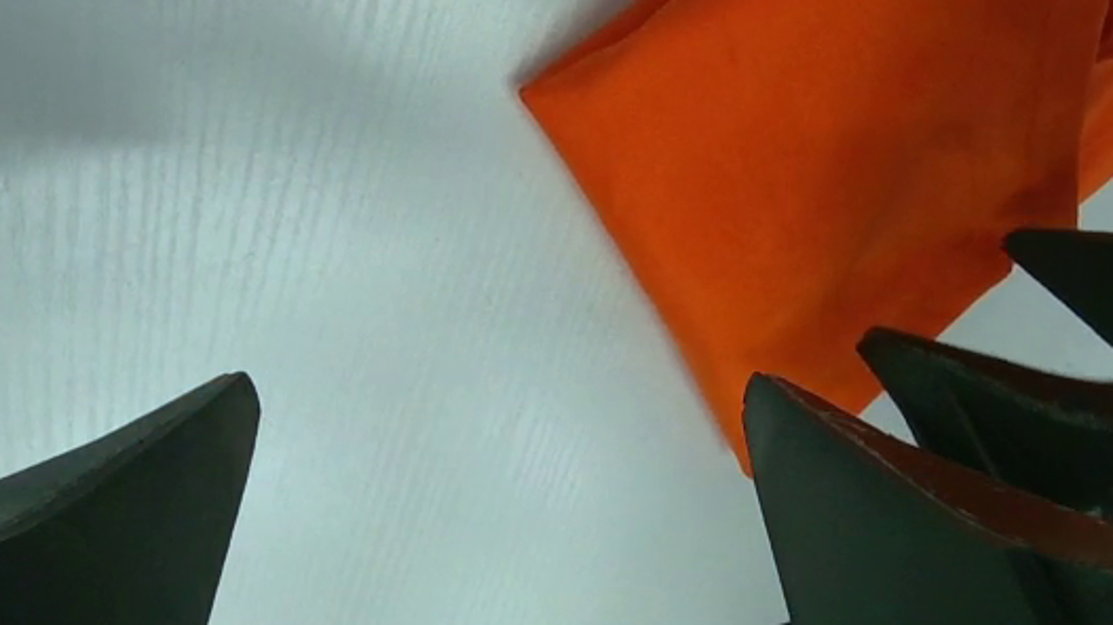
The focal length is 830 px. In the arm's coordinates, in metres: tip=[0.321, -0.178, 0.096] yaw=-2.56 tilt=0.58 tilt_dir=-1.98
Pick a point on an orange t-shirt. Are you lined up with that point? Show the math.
Orange t-shirt: at (896, 72)
Spot straight below the gripper: (345, 209)
Error right in the image ≈ 0.174 m
Error up in the image ≈ 0.014 m
Image right, in the arm's axes = (cos(yaw), sin(yaw)) = (cos(-2.56), sin(-2.56)) = (-0.836, -0.549)
Image up, in the arm's axes = (-sin(yaw), cos(yaw)) = (0.549, -0.836)
Move = error right * image right + error up * image up = 0.174 * (-0.836, -0.549) + 0.014 * (0.549, -0.836) = (-0.138, -0.107) m
New position = tip + move = (0.321, -0.178) + (-0.138, -0.107) = (0.183, -0.285) m
Distance to move = sqrt((-0.138)^2 + (-0.107)^2) = 0.175 m
Lined up (within 0.02 m)? 0.175 >= 0.02, so no
